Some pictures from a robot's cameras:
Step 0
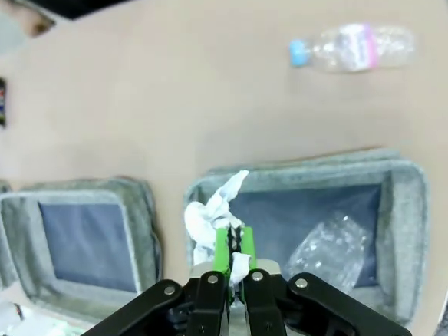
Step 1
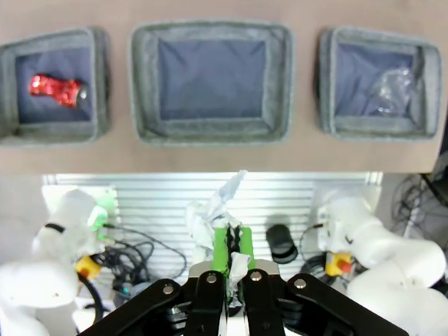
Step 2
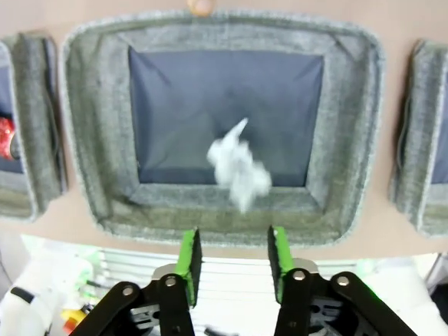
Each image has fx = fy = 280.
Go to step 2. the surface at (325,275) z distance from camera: 575 millimeters
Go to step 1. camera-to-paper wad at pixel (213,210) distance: 148 millimeters
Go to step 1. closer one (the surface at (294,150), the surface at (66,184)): the surface at (294,150)
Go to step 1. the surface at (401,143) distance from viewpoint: 607 millimeters
